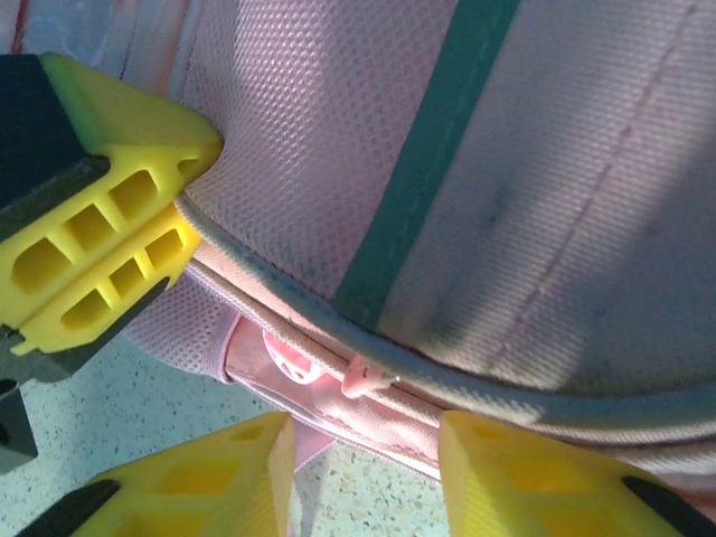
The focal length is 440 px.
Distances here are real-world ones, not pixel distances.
> how far away is point x=539, y=480 from point x=104, y=488
A rough figure will do.
3 inches
> Going by depth from the camera, is point x=145, y=132 the nearer one relative to point x=539, y=480? Yes or no?
No
> Measure how far point x=145, y=132 and point x=519, y=380 are from each other. A rough figure will do.
4 inches
> Please tell me the depth of point x=527, y=76 as seen from the camera. A rough figure will do.
3 inches
> Estimate how far from the lens point x=254, y=454 is. A rough figure will do.
3 inches
